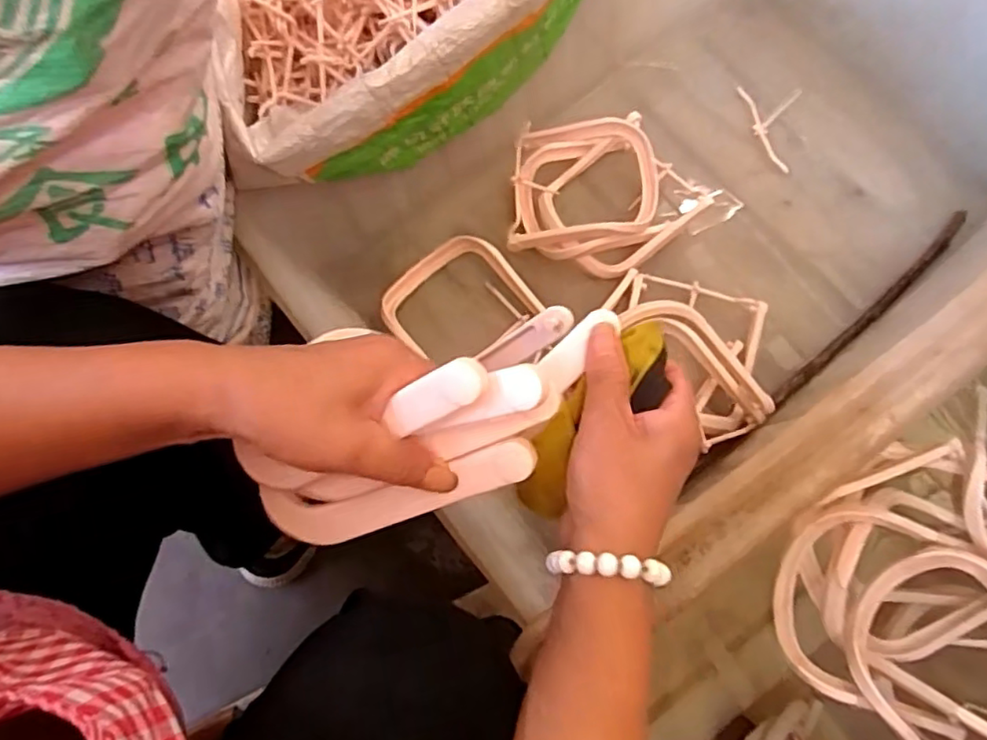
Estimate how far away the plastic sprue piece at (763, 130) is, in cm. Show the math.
Endpoints: (788, 96), (788, 174)
Real size ≈ 10.6 cm
Size in the image = 174 - 96 = 78 px
Focal length ≈ 630 px
Depth = focal length · real size / size in the image = 630 · 10.6 / 78 = 85.6 cm
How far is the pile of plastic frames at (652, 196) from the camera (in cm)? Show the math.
Endpoints: (513, 204), (742, 204)
Real size ≈ 30.7 cm
Size in the image = 742 - 513 = 229 px
Depth = focal length · real size / size in the image = 630 · 30.7 / 229 = 84.5 cm
